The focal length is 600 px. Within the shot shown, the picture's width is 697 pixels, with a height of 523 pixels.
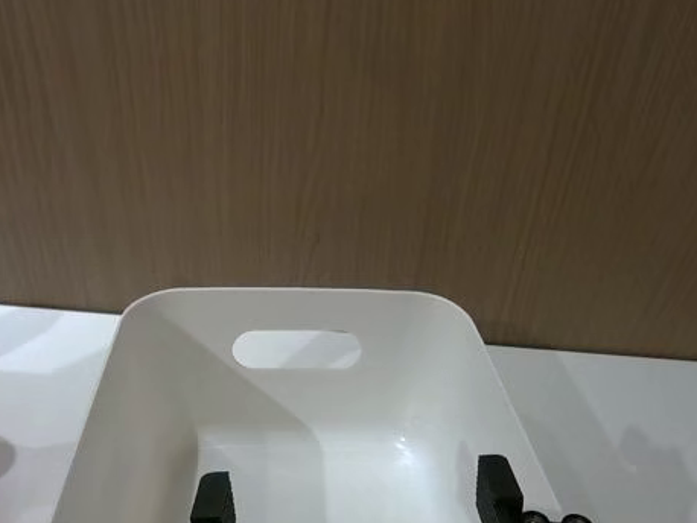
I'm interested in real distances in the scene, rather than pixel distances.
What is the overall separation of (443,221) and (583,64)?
13.8 centimetres

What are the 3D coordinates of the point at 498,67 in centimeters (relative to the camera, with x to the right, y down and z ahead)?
(9.6, -12.4, 39.0)

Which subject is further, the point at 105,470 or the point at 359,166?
the point at 359,166

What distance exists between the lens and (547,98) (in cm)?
40.0

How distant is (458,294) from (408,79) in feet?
0.578

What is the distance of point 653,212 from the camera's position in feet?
1.442

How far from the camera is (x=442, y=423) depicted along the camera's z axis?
1.196 feet

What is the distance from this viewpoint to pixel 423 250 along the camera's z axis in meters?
0.463

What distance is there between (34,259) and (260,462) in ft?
0.845

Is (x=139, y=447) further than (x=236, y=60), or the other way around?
(x=236, y=60)

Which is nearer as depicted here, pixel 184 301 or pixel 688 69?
pixel 184 301

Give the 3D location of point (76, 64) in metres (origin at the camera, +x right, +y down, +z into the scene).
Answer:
(-0.179, -0.129, 0.398)

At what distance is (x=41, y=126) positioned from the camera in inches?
16.56

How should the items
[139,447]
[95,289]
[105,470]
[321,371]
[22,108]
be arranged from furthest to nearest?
[95,289] → [22,108] → [321,371] → [139,447] → [105,470]

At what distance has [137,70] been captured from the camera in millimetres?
399

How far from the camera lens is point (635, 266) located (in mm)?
464

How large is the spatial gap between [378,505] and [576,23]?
0.320 metres

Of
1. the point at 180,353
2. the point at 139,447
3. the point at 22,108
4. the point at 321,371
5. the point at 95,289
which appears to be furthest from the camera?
the point at 95,289

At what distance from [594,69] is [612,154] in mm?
62

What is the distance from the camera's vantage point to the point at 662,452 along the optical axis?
0.422m

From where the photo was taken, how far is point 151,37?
388 mm

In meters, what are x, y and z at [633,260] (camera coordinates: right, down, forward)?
(0.219, 0.000, 0.462)

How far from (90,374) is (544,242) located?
0.355 metres
